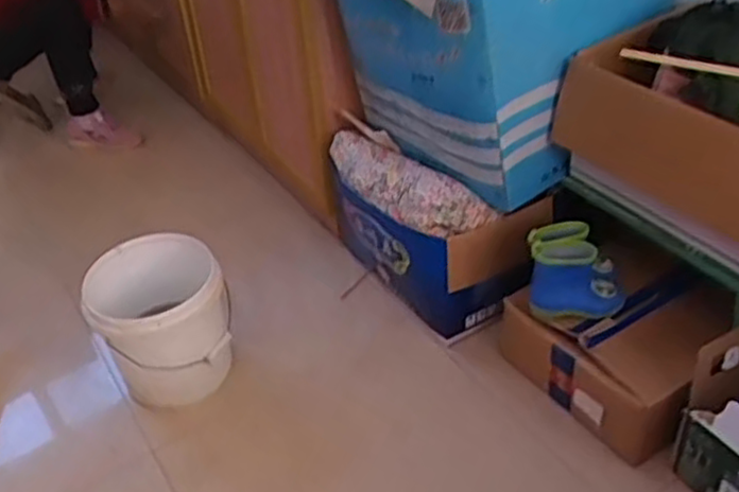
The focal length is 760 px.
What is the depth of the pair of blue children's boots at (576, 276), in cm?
137.9
